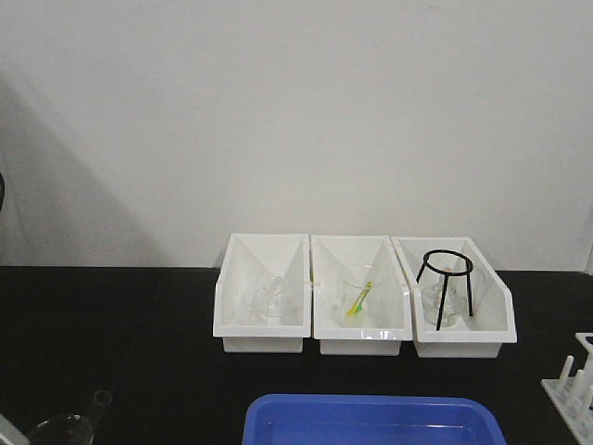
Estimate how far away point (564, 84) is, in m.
0.832
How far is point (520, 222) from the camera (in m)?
0.954
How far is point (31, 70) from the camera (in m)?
0.834
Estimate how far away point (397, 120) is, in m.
0.865
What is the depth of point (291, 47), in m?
0.816
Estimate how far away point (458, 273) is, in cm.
90.9
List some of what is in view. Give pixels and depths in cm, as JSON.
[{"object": "black wire tripod stand", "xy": [424, 265], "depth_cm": 89.0}, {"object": "small beaker in middle bin", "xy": [353, 278], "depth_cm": 90.5}, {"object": "green plastic spatula", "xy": [358, 306], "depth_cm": 83.1}]
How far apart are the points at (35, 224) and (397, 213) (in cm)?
76.1
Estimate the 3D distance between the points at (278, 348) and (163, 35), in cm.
58.3
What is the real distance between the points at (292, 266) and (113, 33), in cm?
54.2
